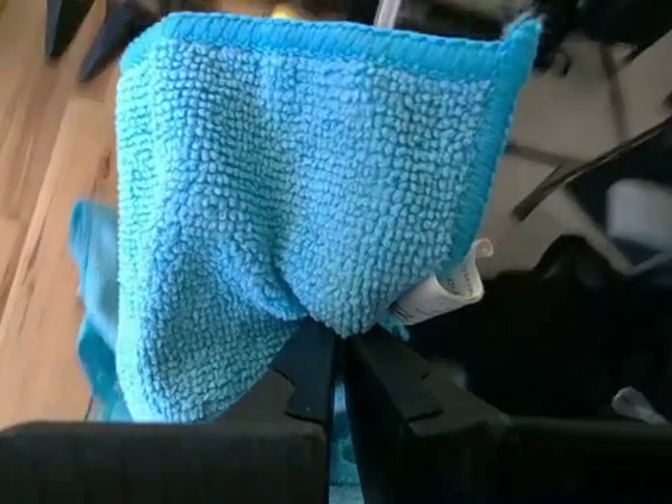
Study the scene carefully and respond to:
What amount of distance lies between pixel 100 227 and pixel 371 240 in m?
0.259

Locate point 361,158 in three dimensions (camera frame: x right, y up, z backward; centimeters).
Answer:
(0.5, 1.8, -8.8)

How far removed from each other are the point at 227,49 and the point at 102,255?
23.9 cm

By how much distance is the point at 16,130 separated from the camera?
41.5cm

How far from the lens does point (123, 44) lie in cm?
32.6

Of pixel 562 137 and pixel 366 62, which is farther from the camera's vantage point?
pixel 562 137

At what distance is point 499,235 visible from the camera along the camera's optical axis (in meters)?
1.437

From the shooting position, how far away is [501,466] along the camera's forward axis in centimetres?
3.9

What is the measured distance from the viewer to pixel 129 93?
0.090 metres

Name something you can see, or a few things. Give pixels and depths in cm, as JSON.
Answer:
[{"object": "teal towel", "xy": [310, 198], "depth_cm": 9.2}]

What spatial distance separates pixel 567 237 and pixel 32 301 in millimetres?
852

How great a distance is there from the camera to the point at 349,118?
87 mm

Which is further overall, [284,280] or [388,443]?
[284,280]

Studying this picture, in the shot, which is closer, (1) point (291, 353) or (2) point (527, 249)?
(1) point (291, 353)

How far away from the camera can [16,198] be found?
1.302 feet

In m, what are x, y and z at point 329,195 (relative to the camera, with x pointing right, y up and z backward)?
(-0.001, 0.011, -0.090)

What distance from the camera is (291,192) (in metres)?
0.092

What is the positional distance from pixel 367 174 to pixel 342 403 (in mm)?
47
